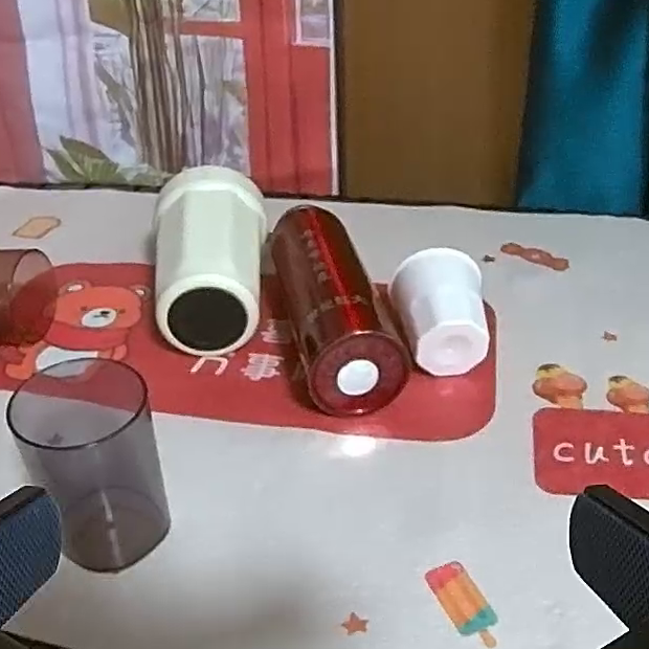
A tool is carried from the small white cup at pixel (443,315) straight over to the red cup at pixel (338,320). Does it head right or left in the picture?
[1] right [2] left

[2]

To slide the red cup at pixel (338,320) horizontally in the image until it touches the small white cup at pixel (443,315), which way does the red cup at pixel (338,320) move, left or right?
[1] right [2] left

[1]

